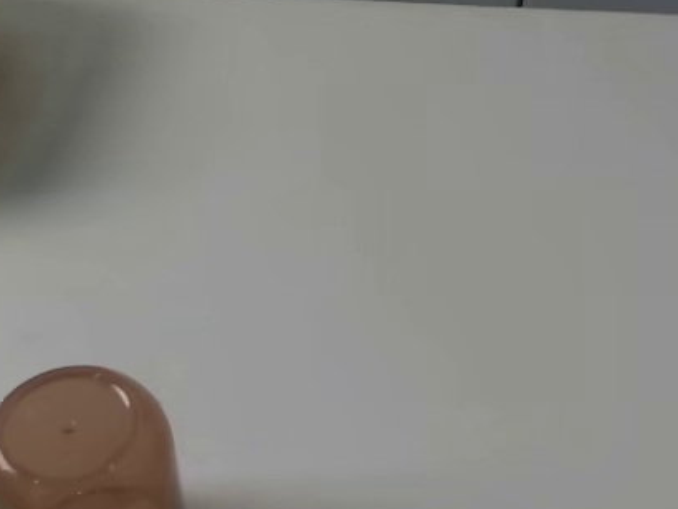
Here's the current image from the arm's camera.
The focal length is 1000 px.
Query: Could you estimate how much farther the spot at pixel (x=33, y=275) is from the camera than the spot at pixel (x=157, y=471) (cm)? Digits only.
Result: 17.5
Query: How far from the camera would you say the upturned brown translucent cup @ (x=86, y=504) is (cm)? Digits only.
Result: 30.5
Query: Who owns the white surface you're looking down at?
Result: I can't tell who owns the white surface from this photo.
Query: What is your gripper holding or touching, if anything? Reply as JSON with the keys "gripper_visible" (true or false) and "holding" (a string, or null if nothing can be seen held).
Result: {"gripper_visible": false, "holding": null}
Query: Okay, the spot at pixel (x=103, y=476) versus the spot at pixel (x=379, y=177): which one's closer to the camera?
Result: spot at pixel (x=103, y=476)
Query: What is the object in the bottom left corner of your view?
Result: It looks like a translucent brown cup turned upside down.
